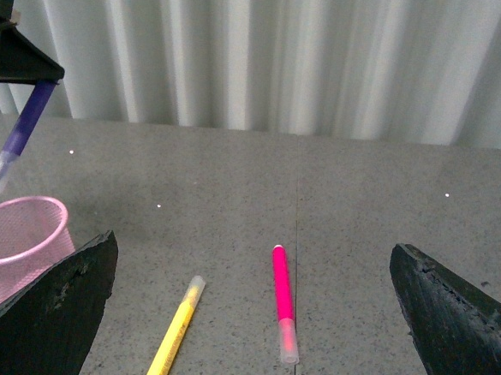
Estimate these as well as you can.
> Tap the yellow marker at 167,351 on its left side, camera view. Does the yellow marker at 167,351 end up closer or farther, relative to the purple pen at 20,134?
Farther
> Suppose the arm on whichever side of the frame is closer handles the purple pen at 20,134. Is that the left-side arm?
Yes
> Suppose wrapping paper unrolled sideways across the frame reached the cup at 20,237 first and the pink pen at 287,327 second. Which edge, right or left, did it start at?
Left
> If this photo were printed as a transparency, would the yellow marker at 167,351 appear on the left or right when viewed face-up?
Left
